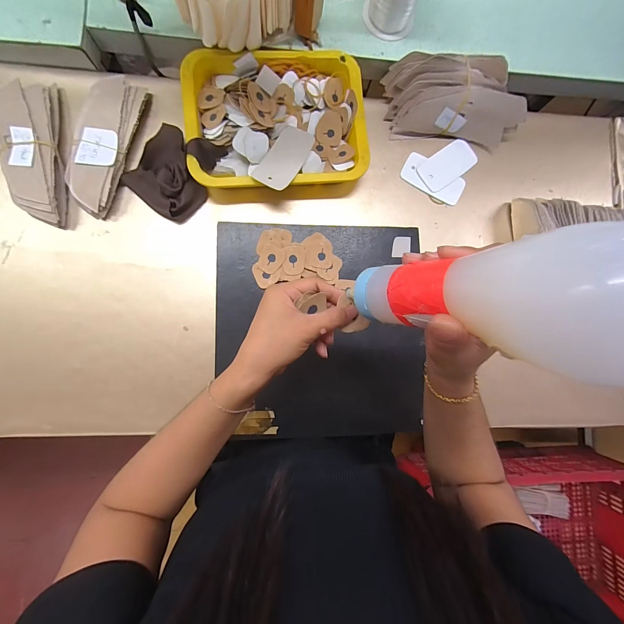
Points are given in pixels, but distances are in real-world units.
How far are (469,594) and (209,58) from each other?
62.8 centimetres

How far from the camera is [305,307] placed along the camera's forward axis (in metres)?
0.278

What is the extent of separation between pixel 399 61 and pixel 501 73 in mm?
158

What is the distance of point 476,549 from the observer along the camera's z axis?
0.210 meters

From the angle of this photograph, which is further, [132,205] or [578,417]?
[578,417]

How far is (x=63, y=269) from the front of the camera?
41.7cm

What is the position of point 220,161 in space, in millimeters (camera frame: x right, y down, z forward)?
(-131, -216, 422)

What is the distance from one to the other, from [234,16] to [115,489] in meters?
0.542

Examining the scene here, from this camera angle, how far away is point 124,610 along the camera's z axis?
0.622 ft

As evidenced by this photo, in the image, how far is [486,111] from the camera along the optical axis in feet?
1.479

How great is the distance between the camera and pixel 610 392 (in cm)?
47.6

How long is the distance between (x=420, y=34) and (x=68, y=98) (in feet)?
1.764

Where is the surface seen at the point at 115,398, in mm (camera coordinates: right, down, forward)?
(-272, 120, 410)

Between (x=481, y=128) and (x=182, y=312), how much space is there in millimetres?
543

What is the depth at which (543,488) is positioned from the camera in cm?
77.4

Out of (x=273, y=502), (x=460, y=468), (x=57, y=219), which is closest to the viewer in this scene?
(x=273, y=502)

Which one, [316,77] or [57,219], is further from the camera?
[316,77]

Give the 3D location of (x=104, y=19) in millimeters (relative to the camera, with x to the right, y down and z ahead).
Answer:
(-287, -404, 409)

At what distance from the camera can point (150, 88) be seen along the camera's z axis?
0.442 m

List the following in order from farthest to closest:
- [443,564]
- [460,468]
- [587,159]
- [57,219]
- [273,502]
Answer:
1. [587,159]
2. [57,219]
3. [460,468]
4. [273,502]
5. [443,564]

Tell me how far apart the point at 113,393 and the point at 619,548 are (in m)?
1.227

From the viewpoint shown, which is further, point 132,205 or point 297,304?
point 132,205

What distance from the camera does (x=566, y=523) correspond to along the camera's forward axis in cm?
82.3
